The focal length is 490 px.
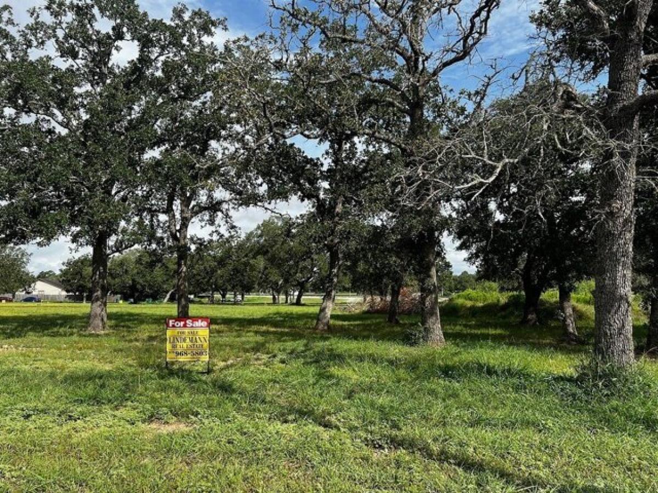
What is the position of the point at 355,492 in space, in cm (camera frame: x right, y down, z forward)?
(20, 191, 383)

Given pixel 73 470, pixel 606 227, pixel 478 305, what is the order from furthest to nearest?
1. pixel 478 305
2. pixel 606 227
3. pixel 73 470

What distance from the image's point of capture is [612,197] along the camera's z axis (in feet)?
24.1

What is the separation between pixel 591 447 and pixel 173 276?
6964cm

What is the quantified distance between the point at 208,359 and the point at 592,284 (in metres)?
35.9

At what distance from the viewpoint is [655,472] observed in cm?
421

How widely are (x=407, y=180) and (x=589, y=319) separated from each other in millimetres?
22076

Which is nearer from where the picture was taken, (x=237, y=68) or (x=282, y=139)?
(x=237, y=68)

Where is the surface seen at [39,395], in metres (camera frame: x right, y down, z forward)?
(-3.96, 2.04, 6.76)

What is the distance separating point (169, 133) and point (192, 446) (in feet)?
52.5

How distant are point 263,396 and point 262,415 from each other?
3.21 ft

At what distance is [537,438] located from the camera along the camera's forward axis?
5020mm

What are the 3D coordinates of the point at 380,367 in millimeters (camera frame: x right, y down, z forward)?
(934, 2189, 8914)

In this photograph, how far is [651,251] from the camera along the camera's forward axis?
1340cm

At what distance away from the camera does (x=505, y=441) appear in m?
4.92

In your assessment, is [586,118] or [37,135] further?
[37,135]

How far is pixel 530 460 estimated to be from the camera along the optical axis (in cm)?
447

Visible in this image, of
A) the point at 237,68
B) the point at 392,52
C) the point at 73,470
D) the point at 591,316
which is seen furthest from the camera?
the point at 591,316

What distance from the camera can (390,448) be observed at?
15.9 feet

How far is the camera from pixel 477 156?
6613mm

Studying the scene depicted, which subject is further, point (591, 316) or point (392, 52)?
point (591, 316)

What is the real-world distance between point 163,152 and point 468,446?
16.3 metres

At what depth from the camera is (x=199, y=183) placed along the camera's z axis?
13797mm
